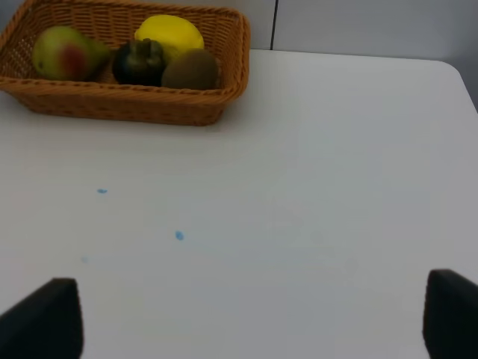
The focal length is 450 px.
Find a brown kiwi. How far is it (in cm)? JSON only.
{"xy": [195, 71], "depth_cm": 55.7}
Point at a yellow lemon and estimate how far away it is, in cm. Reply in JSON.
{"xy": [178, 37], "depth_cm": 59.6}
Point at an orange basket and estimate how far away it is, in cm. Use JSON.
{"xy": [110, 22], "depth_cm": 64.7}
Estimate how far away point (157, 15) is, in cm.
63.5
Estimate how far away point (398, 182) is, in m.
0.539
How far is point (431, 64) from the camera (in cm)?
72.3
